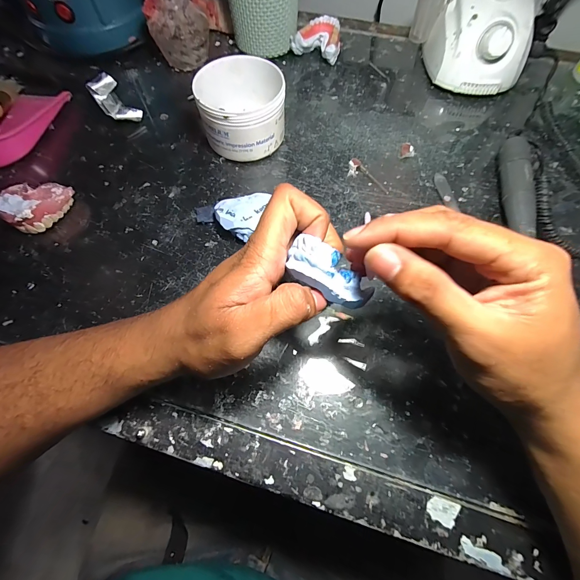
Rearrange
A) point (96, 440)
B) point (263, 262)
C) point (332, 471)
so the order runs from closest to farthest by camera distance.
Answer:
point (263, 262) → point (332, 471) → point (96, 440)

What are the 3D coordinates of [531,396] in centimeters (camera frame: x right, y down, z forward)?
(11.4, 5.0, 13.9)

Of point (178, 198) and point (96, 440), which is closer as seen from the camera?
point (178, 198)

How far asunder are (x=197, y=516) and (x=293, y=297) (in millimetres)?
399

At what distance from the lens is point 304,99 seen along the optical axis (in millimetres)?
377

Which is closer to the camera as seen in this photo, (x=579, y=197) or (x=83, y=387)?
(x=83, y=387)

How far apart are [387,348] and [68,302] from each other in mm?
282

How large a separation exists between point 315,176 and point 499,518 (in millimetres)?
326

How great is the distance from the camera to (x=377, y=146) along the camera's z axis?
34.5 centimetres

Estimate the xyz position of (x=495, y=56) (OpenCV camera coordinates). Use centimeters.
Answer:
(23.2, -26.4, 33.3)

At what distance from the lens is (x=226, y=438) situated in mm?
219

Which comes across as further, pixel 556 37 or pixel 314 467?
pixel 556 37

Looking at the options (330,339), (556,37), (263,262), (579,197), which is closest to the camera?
(263,262)

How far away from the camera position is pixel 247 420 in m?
0.22

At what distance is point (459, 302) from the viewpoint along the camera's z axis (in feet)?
0.45

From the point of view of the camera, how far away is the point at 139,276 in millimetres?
271

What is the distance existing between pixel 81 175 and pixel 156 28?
0.677ft

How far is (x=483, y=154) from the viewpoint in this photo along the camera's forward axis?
13.22 inches

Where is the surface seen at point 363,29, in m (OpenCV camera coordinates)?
(0.112, -0.398, 0.449)

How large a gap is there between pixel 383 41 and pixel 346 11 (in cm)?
10.1

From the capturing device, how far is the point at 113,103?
36.0 cm

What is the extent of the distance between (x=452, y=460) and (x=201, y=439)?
0.18 metres

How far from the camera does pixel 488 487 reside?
20.7cm
